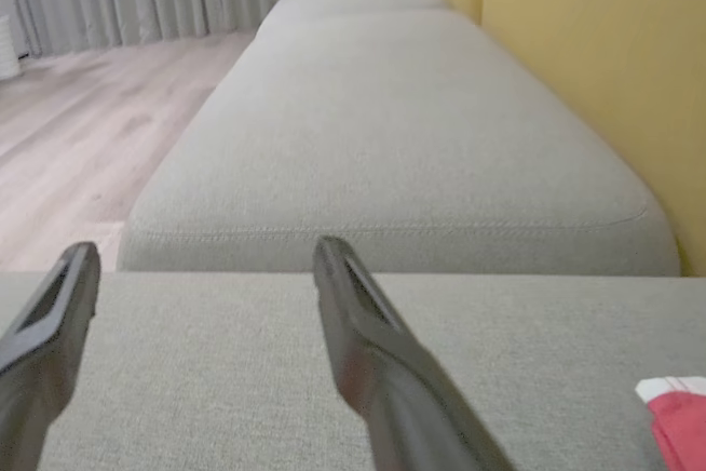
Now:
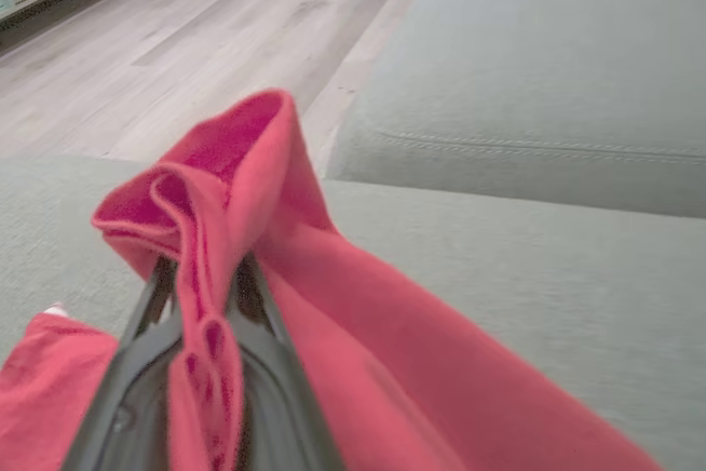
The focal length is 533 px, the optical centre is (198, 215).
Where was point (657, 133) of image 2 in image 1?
[326, 216]
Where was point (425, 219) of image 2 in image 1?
[145, 293]
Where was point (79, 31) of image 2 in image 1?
out of view
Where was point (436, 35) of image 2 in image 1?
[193, 151]
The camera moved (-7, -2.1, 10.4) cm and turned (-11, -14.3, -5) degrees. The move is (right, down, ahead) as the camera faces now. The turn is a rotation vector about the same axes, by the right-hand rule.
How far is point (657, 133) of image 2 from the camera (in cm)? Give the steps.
Same point in image 1: (326, 216)
Lens distortion: too large to triangulate
Depth ≈ 37.0 cm
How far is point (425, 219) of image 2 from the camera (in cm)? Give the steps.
Same point in image 1: (145, 293)
Lens distortion: small
Without the rotation = (145, 293) rotated by (11, 14.3, 5) degrees = (277, 191)
Shift in x = 277 - 425 = -148 px
Pixels from centre = 277 - 198 = 79 px
Depth = (focal length * move right - pixels from centre * move ahead) / shift = (533 * (-7) - 79 * 10.4) / (-148) = (-3731 - 821.6) / (-148) = -4552.6 / (-148) = 30.8 cm
